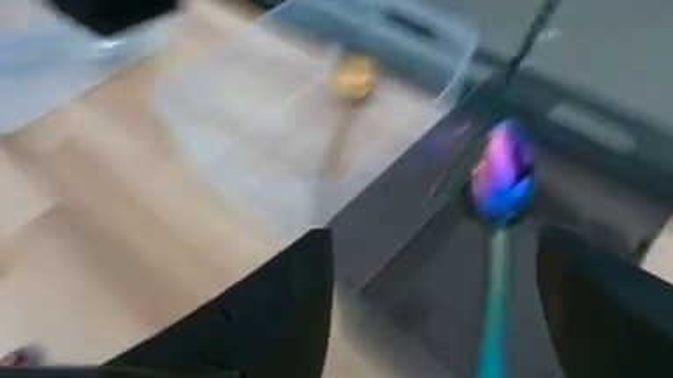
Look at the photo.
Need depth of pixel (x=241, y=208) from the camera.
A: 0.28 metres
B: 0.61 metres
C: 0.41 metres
C: 0.41 metres
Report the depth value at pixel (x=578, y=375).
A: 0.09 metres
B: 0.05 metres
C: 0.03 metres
A: 0.09 metres
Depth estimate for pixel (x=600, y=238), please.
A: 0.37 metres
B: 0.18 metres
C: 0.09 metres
A: 0.37 metres
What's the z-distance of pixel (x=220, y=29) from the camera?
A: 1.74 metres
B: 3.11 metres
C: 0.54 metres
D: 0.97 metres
C: 0.54 metres
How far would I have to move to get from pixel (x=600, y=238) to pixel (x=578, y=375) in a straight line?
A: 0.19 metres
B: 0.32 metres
B: 0.32 metres
